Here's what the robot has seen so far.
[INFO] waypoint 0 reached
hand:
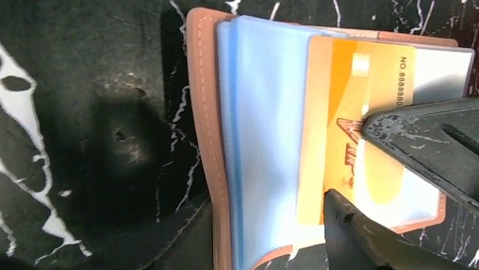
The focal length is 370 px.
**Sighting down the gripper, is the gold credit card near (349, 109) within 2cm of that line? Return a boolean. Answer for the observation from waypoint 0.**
False

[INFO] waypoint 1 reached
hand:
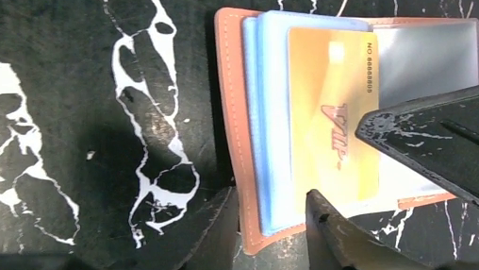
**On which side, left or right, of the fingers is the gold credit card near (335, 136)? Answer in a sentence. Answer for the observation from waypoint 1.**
To reach the gold credit card near (335, 136), the hand has to go right.

